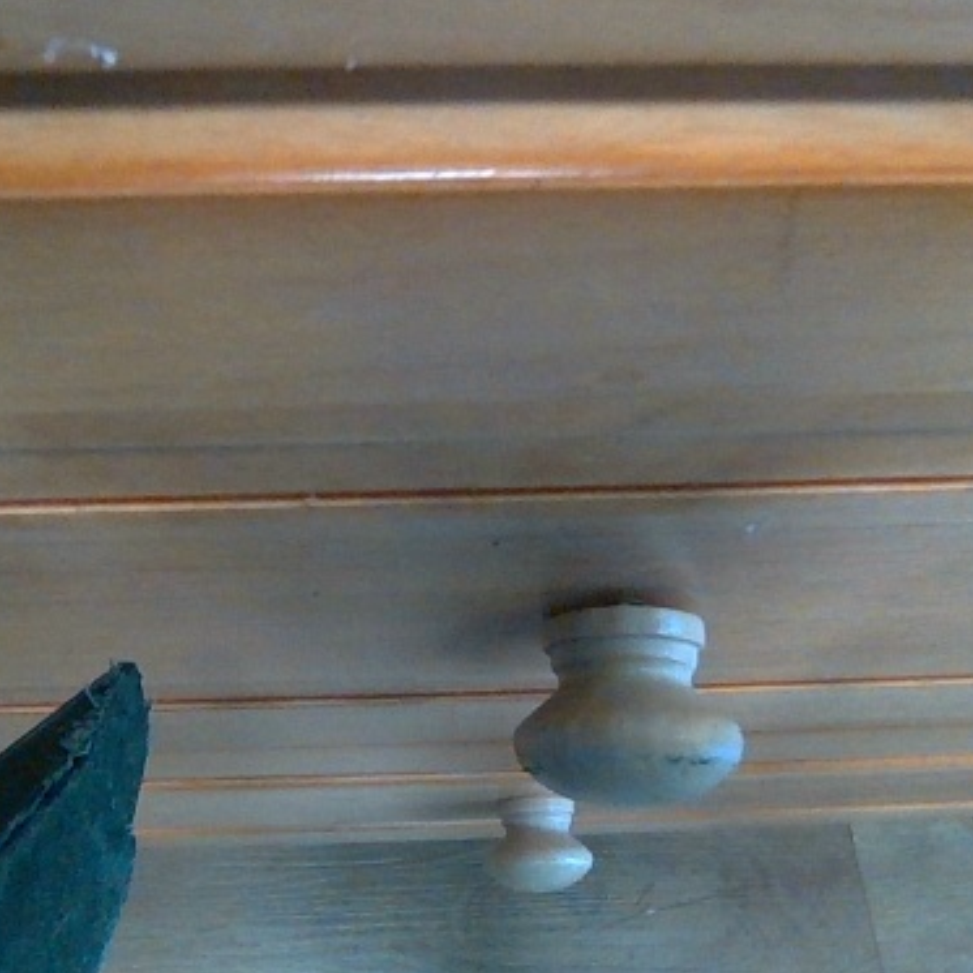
The gripper tips — how far from the round knob at (627, 734)? Measure in millimeters. Format: JSON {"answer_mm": 12}
